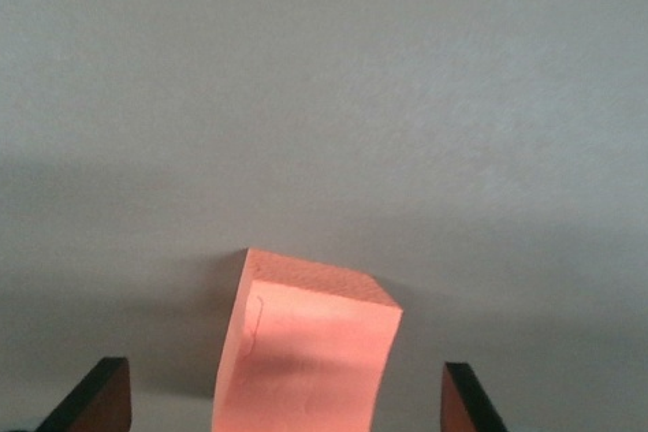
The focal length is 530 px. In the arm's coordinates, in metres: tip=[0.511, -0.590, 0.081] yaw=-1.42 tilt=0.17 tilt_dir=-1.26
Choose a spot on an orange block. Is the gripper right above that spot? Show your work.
Orange block: at (313, 326)
Going straight down, the gripper lands at: (279, 360)
Error right in the picture ≈ 0.012 m
Error up in the picture ≈ 0.012 m
Picture right, in the arm's axes = (cos(yaw), sin(yaw)) = (cos(-1.42), sin(-1.42)) = (0.150, -0.989)
Picture up, in the arm's axes = (-sin(yaw), cos(yaw)) = (0.989, 0.150)
Move = error right * picture right + error up * picture up = 0.012 * (0.150, -0.989) + 0.012 * (0.989, 0.150) = (0.014, -0.010) m
Target = tip + move = (0.511, -0.590) + (0.014, -0.010) = (0.525, -0.600) m
Length of the move = sqrt(0.014^2 + (-0.010)^2) = 0.017 m
Lined up (within 0.02 m)? 0.017 < 0.02, so yes
